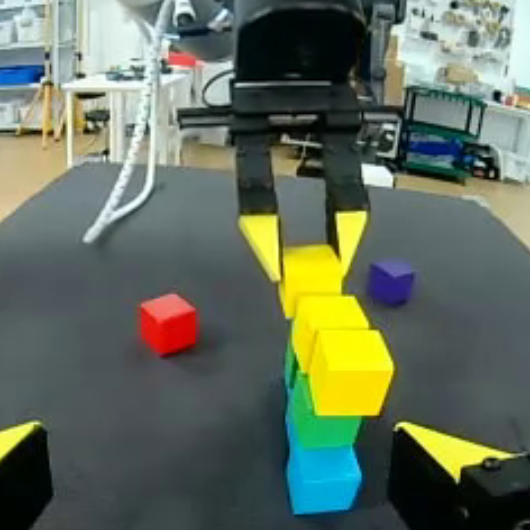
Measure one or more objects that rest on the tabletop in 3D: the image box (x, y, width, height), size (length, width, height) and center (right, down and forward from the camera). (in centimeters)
blue cube: [287, 418, 75, 99]; [3.2, 2.6, 3.1]; [3.0, 11.0, 22.4] cm

